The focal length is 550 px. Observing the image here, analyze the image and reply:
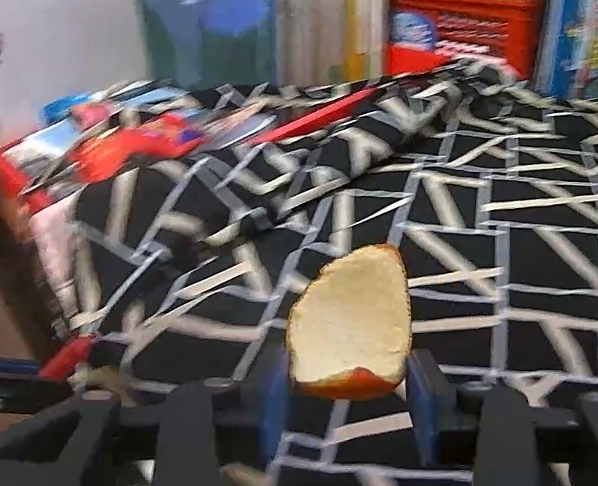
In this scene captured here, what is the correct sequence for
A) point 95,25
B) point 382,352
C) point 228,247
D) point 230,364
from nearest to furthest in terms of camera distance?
1. point 382,352
2. point 230,364
3. point 228,247
4. point 95,25

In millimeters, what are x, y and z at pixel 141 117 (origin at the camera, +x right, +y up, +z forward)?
(-152, 118, 507)

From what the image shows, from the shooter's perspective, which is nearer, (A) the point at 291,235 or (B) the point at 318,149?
(A) the point at 291,235

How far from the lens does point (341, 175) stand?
1.620ft

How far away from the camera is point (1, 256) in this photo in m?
0.658

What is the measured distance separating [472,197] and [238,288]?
221 mm

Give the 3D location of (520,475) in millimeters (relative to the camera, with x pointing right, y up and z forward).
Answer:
(28, -30, 64)

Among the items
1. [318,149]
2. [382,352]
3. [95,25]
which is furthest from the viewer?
[95,25]

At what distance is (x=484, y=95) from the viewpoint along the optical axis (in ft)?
1.973

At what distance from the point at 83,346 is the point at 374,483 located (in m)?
0.162

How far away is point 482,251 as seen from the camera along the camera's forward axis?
407mm

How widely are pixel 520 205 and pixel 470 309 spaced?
146 mm

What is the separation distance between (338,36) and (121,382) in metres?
0.505

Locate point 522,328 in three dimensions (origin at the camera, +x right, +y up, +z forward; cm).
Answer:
(14.2, -5.6, 33.4)

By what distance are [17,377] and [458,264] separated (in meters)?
0.302

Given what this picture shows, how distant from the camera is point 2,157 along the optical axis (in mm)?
561

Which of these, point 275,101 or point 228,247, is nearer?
point 228,247

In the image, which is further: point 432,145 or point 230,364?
point 432,145

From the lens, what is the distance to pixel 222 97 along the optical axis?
548 mm

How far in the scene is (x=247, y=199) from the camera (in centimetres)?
45.2

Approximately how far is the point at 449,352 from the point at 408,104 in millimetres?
301

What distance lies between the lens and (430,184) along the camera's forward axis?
1.631 feet

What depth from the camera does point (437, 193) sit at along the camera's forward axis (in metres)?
0.483
